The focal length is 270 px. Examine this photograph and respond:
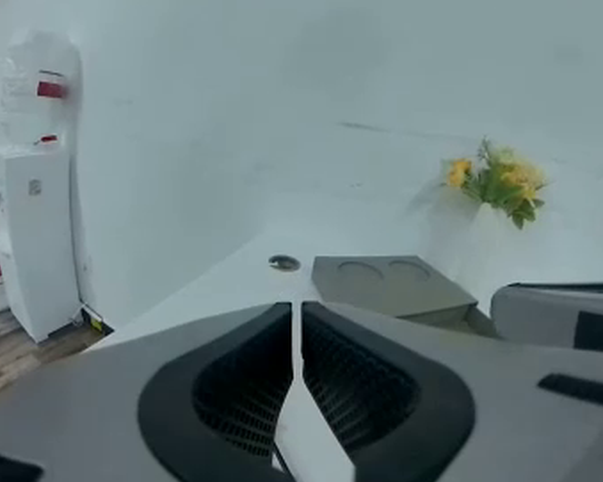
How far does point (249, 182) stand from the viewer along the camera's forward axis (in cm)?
63.9

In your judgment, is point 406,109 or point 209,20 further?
point 209,20

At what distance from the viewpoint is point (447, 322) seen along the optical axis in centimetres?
41.1

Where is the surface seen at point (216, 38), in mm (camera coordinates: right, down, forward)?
(-224, -512, 543)

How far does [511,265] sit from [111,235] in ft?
4.02

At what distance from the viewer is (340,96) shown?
51.0 centimetres

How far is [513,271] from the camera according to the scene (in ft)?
1.71

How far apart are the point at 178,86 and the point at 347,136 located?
49.3 centimetres

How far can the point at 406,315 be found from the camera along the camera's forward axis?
0.37 meters

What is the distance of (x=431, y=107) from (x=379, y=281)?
1.169 ft

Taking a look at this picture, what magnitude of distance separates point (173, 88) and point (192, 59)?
10.1 centimetres

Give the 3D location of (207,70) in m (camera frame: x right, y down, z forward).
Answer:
(-0.249, -0.433, 0.578)

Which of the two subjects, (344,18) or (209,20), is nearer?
(344,18)

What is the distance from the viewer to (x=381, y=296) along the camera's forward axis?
0.40 m

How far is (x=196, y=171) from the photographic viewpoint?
0.68m

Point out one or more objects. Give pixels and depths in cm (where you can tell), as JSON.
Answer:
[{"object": "white water dispenser", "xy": [36, 191]}, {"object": "container", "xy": [395, 283], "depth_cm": 44.2}]

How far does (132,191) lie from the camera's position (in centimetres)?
78.5

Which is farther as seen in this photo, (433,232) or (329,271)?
(433,232)
